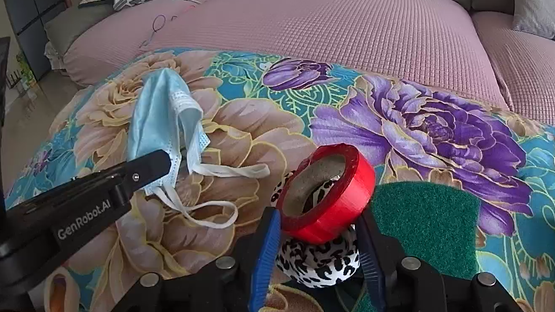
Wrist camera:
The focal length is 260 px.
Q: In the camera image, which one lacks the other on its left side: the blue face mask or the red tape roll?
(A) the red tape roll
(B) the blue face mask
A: B
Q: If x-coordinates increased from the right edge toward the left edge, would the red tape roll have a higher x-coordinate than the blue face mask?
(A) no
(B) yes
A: A
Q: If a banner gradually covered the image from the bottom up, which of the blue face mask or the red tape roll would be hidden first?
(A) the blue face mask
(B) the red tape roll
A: B
